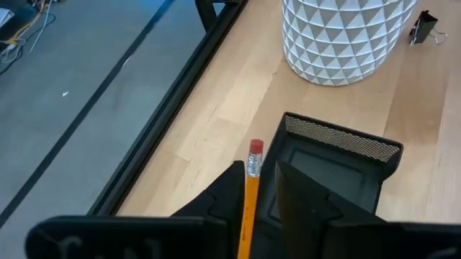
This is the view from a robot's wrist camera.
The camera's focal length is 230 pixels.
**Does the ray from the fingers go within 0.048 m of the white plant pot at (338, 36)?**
No

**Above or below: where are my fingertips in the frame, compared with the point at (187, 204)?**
The fingertips appear above the point at (187, 204) in the frame.

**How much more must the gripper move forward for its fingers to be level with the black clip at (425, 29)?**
Around 198 mm forward.

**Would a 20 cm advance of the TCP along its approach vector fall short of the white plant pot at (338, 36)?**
No

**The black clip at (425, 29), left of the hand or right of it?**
From what I can see, right.

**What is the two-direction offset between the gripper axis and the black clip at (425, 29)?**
Move the gripper 214 mm right and 76 mm up.

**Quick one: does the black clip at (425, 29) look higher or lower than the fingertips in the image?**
The black clip at (425, 29) is higher in the image.

